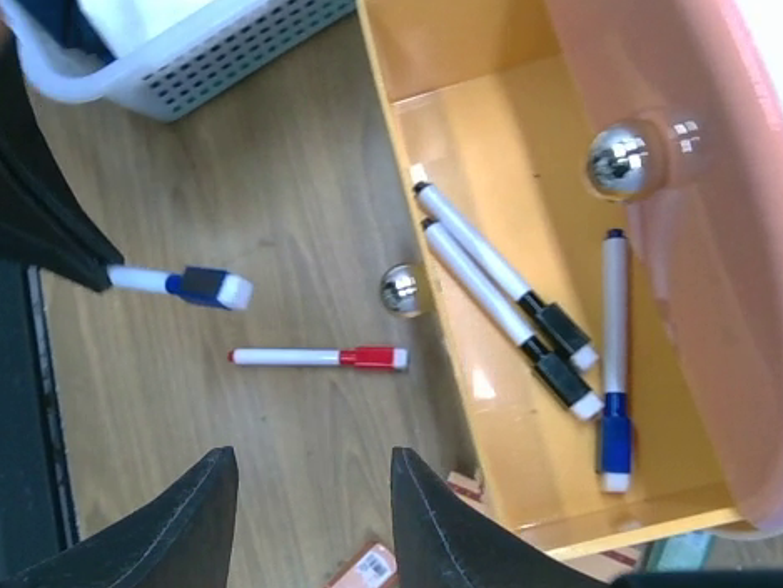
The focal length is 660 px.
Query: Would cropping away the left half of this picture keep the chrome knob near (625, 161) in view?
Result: Yes
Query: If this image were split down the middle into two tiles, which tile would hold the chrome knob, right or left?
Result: Right
